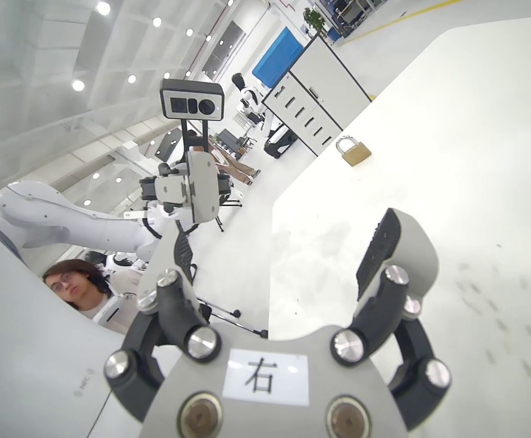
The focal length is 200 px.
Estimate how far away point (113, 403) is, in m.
0.234
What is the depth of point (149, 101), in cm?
475.5
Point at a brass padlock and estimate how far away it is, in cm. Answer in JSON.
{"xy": [356, 152], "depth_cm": 36.5}
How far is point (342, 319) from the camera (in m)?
0.217
